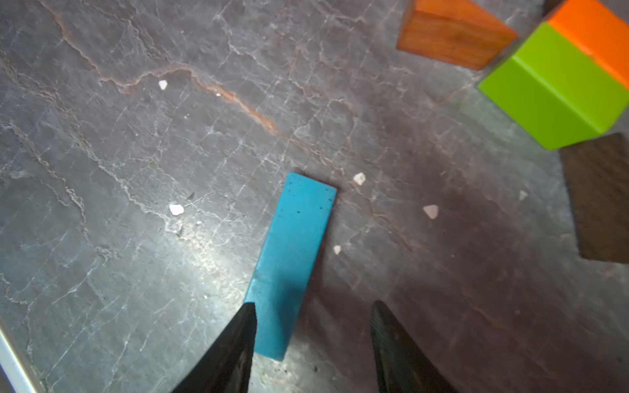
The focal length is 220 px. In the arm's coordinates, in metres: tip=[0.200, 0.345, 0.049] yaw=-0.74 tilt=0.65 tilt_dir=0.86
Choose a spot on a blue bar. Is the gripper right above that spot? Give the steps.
Blue bar: pixel (292, 245)
Spot straight below the gripper: (313, 296)
Gap right in the image ≈ -0.011 m
Gap up in the image ≈ 0.027 m
Image right, in the arm's axes = (cos(yaw), sin(yaw)) = (cos(-0.74), sin(-0.74)) = (0.738, -0.674)
Image up, in the arm's axes = (-sin(yaw), cos(yaw)) = (0.674, 0.738)
Move = gap right × image right + gap up × image up = -0.011 × (0.738, -0.674) + 0.027 × (0.674, 0.738) = (0.010, 0.027) m
Target = tip + move = (0.200, 0.345) + (0.010, 0.027) = (0.210, 0.372) m
Length of the move = √(0.010² + 0.027²) = 0.029 m
Lined up (within 0.02 m)? 0.029 ≥ 0.02, so no
